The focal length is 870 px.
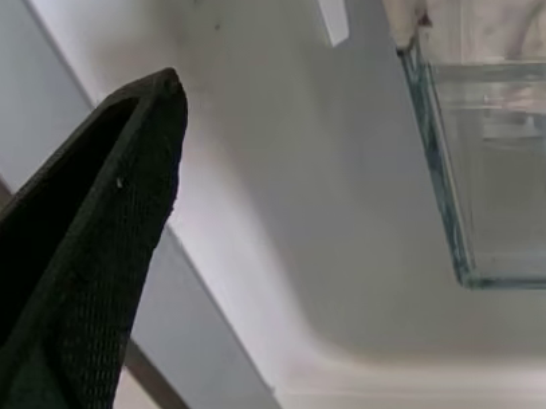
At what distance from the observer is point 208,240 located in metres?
0.21

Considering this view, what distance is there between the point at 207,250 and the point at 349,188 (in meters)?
0.04

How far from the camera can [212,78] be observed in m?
0.17

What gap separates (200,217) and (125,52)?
0.05 m

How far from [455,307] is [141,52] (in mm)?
113

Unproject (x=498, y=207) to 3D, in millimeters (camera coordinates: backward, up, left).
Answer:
(-227, -1, -59)

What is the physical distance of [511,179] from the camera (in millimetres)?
222

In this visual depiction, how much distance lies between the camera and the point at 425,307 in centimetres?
23.2

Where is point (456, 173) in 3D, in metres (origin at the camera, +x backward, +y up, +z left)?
(-0.216, 0.008, -0.046)

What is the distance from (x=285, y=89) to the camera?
0.18 m

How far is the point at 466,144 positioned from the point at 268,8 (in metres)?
0.07

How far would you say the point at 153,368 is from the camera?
26.6 cm

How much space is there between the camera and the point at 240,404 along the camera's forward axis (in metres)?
0.27

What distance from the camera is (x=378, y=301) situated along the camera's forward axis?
0.761ft

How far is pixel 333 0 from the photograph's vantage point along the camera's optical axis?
6.56 inches

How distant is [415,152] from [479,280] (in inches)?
1.83

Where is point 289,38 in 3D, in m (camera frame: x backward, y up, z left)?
(-0.170, 0.032, -0.003)
